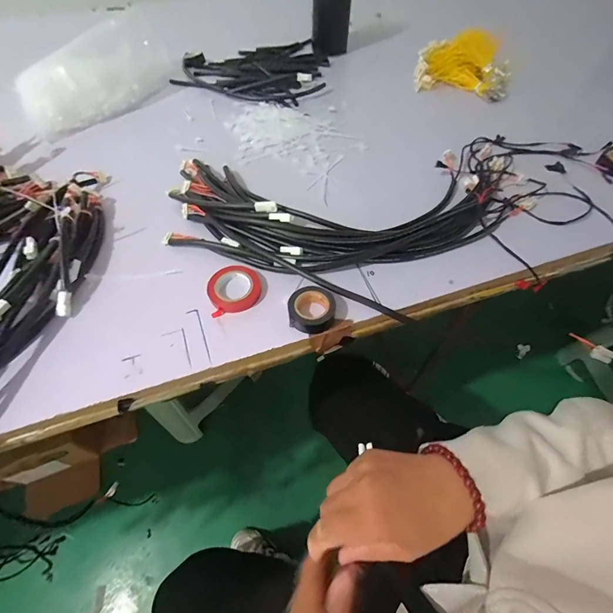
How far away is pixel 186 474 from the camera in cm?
96.4

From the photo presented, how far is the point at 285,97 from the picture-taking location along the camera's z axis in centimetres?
62.5

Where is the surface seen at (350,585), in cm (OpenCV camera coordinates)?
(3.6, 22.5, 26.7)

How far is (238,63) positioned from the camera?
0.719 meters

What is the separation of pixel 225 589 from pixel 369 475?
0.467m

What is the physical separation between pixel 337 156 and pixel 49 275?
1.402 feet

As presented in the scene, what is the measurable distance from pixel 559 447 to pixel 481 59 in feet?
2.324

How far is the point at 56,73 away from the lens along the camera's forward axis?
1.829 ft

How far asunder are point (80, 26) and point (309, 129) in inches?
39.68

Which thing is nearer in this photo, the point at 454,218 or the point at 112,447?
the point at 454,218

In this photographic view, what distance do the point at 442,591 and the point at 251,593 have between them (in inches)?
14.44

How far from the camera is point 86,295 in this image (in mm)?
381

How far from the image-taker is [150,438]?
39.19 inches

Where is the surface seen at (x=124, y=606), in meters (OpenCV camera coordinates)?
(-0.449, 0.738, 0.814)

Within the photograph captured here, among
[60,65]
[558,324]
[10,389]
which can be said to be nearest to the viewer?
[10,389]

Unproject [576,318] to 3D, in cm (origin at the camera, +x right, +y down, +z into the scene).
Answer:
(86.3, 3.9, 105.8)

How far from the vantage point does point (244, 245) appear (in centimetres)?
40.6

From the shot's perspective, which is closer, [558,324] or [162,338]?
[162,338]

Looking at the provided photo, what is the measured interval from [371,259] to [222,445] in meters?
0.849

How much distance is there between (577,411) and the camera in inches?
12.57

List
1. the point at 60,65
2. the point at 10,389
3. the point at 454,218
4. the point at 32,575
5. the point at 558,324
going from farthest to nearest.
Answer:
the point at 558,324, the point at 32,575, the point at 60,65, the point at 454,218, the point at 10,389

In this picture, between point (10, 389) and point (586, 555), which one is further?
point (10, 389)

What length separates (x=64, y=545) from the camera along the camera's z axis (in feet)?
2.822
